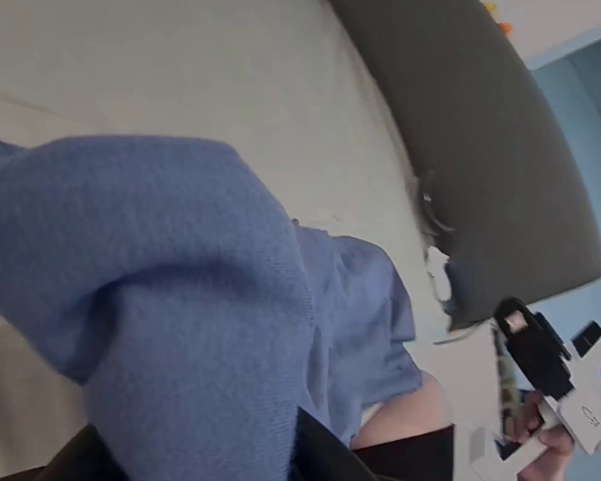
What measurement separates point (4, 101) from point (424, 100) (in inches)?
44.25

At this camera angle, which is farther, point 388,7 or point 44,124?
point 388,7

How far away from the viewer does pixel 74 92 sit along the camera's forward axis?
164 mm

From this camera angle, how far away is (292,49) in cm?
52.8

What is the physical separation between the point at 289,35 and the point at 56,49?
484 millimetres

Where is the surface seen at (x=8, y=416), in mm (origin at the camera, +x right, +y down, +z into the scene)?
(-115, 78, 95)

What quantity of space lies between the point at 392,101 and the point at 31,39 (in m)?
1.107

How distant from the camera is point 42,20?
151 millimetres

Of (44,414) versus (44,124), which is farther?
(44,124)

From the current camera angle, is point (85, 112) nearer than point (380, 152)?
Yes

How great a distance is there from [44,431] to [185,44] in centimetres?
32.2

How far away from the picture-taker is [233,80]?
1.078ft

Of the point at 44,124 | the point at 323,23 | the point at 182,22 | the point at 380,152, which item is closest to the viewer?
the point at 44,124

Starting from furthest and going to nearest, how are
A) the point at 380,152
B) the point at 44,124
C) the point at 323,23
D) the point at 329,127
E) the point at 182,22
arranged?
the point at 323,23 → the point at 380,152 → the point at 329,127 → the point at 182,22 → the point at 44,124

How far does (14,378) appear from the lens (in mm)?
103

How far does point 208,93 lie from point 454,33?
1.059 m

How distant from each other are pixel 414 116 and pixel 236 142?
0.917 metres

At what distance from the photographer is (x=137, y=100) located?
208 mm

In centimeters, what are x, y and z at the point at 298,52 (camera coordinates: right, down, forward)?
(1.0, -32.7, 55.3)

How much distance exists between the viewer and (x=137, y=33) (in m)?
0.227

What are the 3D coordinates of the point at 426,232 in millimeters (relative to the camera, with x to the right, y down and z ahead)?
(337, -19, 902)

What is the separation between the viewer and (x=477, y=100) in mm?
933

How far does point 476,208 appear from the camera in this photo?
938 millimetres
